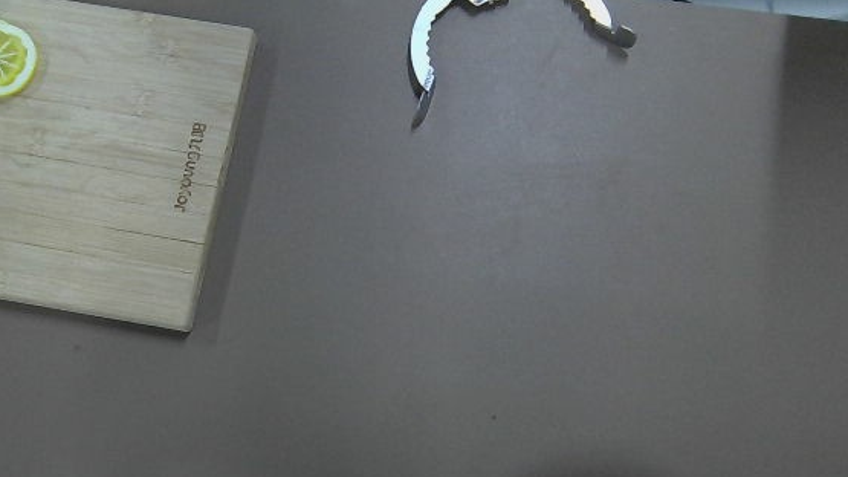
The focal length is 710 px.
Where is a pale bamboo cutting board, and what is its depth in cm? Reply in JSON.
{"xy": [75, 132], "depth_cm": 53.6}
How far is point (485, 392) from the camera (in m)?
0.51
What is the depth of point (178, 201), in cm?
52.3
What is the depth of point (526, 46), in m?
0.55
